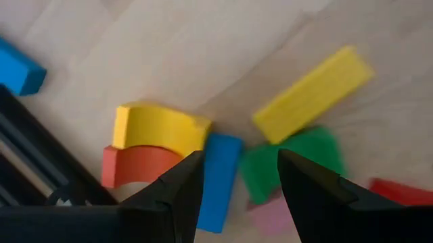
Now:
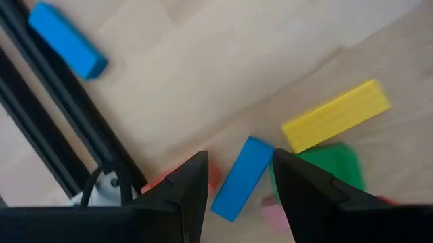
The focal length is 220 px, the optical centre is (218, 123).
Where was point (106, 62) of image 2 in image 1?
[45, 71]
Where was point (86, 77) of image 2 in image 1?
[21, 93]
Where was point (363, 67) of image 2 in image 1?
[335, 35]
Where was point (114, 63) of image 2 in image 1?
[54, 71]
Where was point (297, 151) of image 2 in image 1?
[274, 142]
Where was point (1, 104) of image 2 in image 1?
out of view
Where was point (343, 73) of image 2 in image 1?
[313, 45]
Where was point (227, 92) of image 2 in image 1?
[187, 86]
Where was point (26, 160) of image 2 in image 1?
out of view
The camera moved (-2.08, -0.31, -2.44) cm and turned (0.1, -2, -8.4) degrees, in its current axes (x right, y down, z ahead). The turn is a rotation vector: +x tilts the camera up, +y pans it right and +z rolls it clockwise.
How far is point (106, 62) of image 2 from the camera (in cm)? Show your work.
Match in image 1: (45, 71)
Lens distortion: small
With the camera's turn undone = (45, 71) rotated by (-0.1, 2, 8.4) degrees = (66, 49)
Disparity in x = 66 − 106 = -40 px
Pixels from centre = 66 − 218 = -152 px
Depth = (focal length × move right − pixels from centre × move ahead) / disparity = (220 × (-2.08) − (-152) × (-2.44)) / (-40) = (-457.6 − 370.88) / (-40) = -828.48 / (-40) = 20.7 cm
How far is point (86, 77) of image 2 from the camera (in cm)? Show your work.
Match in image 1: (21, 93)
Lens distortion: small
With the camera's turn undone = (21, 93) rotated by (-0.1, 2, 8.4) degrees = (41, 67)
Disparity in x = 41 − 86 = -45 px
Pixels from centre = 41 − 218 = -177 px
Depth = (focal length × move right − pixels from centre × move ahead) / disparity = (220 × (-2.08) − (-177) × (-2.44)) / (-45) = (-457.6 − 431.88) / (-45) = -889.48 / (-45) = 19.8 cm
